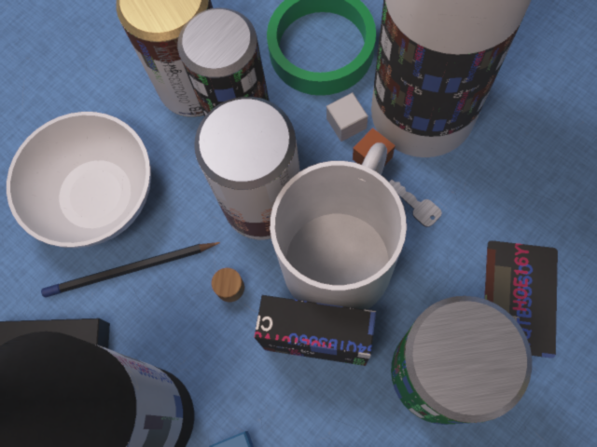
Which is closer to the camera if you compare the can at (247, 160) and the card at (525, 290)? the can
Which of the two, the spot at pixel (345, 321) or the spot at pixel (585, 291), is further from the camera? the spot at pixel (585, 291)
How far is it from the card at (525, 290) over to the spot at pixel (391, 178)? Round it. 5 inches
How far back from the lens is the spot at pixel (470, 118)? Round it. 19 inches
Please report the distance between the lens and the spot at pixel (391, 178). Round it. 21 inches
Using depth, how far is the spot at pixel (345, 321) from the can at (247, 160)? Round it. 5 inches
